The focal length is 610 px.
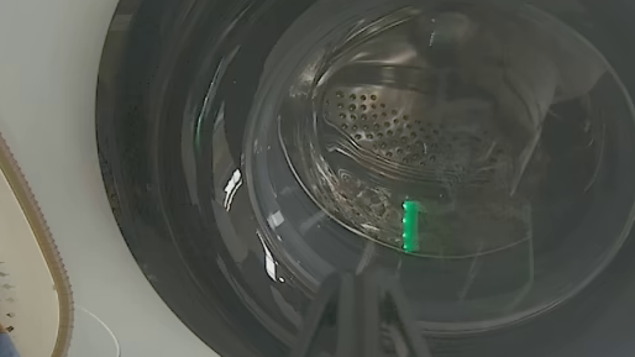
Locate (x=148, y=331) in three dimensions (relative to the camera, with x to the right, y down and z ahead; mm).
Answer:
(-157, 145, 590)

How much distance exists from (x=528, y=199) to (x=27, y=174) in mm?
395

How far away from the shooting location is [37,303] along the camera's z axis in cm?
52.5

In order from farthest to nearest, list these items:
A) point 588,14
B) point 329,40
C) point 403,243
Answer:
point 403,243 → point 329,40 → point 588,14

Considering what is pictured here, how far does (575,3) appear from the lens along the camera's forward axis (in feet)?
1.150

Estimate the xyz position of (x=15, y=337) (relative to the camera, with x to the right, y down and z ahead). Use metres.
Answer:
(-0.245, 0.131, 0.520)

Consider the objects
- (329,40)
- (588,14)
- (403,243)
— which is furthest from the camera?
(403,243)

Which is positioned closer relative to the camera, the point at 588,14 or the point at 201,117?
the point at 588,14

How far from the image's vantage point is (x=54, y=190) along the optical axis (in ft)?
1.658

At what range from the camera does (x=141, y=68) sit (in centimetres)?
39.4

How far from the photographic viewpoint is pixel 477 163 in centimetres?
47.7

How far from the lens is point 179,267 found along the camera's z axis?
48.2 centimetres

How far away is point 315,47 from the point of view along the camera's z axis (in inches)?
16.25

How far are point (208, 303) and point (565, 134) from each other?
0.999 ft

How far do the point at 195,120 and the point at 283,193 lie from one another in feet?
0.372

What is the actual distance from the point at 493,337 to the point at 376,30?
263 mm

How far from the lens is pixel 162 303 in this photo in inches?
22.12

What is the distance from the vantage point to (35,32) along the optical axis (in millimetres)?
427

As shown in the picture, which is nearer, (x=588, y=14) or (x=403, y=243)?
(x=588, y=14)

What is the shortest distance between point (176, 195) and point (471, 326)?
25.5 cm

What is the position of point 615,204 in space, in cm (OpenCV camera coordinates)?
(21.8, 2.0, 42.9)

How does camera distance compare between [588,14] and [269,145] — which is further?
[269,145]

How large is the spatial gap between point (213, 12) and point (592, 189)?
0.294 metres
